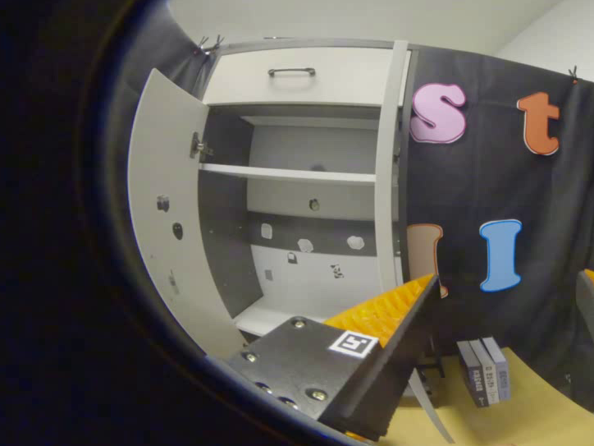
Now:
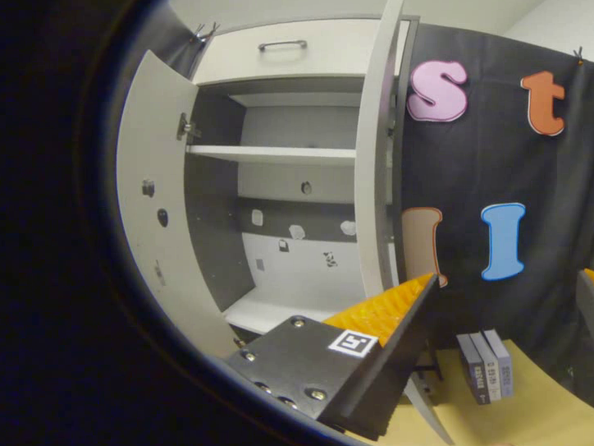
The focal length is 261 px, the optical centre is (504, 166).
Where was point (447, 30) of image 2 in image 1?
[445, 53]
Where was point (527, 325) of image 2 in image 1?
[525, 334]
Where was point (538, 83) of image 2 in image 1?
[534, 104]
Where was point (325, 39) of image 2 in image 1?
[332, 68]
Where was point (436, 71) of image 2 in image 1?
[436, 94]
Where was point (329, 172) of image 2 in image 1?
[336, 191]
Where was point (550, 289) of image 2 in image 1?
[546, 300]
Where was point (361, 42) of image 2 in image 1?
[368, 72]
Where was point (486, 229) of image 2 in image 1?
[484, 244]
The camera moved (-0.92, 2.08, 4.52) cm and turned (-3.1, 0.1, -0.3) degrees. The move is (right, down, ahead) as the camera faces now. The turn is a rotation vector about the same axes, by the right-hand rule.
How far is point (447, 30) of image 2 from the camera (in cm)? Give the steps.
Same point in image 1: (445, 53)
Lens distortion: too large to triangulate
Depth ≈ 79.0 cm
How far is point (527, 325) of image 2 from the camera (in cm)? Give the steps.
Same point in image 1: (525, 334)
Lens distortion: too large to triangulate
Depth ≈ 80.9 cm
